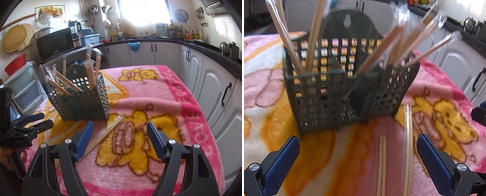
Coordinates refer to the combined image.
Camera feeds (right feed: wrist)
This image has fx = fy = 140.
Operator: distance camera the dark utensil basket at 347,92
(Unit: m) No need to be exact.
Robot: 0.17 meters
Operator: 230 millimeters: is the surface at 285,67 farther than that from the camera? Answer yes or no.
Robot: No
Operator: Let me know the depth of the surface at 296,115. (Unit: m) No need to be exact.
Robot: 0.16 meters
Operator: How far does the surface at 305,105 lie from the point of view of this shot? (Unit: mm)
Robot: 157 millimeters
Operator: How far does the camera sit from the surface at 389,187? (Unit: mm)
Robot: 163 millimeters
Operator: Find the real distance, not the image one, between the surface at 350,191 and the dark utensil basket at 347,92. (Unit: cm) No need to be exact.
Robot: 12 centimeters
